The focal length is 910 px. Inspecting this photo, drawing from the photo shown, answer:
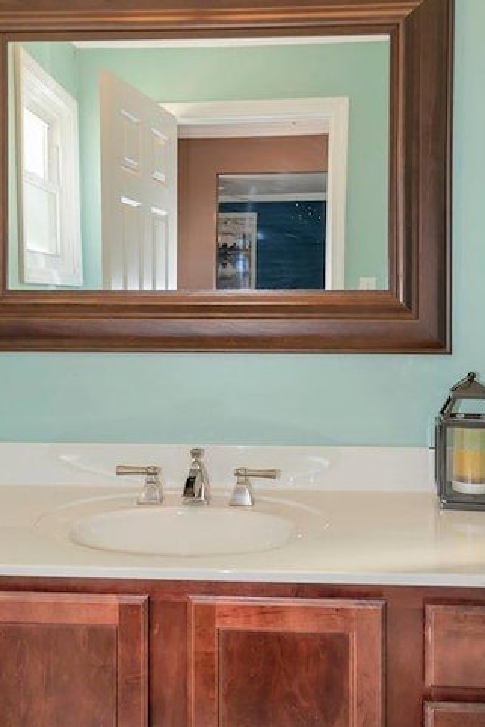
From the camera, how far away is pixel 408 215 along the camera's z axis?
6.99ft

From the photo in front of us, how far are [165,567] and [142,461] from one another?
616mm

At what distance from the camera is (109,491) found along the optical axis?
2147 mm

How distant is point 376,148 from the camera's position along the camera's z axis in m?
2.14

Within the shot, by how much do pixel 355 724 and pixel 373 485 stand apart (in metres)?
0.67

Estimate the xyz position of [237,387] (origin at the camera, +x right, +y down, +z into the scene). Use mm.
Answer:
(-12, 56, 2201)

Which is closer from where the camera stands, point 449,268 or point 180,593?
point 180,593

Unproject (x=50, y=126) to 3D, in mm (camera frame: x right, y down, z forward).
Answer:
(-470, -581, 2187)

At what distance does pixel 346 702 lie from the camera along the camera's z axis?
1609 millimetres

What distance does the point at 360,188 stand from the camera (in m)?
2.14

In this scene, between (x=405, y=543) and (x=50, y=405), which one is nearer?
(x=405, y=543)

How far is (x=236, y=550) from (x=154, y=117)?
1028mm

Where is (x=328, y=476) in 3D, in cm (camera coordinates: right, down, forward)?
(20, 27, 219)

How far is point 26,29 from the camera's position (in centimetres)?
216

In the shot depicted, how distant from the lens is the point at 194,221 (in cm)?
216

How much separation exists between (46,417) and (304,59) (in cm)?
107

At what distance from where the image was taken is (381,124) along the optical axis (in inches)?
84.2

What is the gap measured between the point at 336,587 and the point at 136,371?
0.83m

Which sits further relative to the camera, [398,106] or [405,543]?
[398,106]

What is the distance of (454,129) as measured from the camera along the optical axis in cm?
213

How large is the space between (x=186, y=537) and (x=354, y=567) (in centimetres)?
52
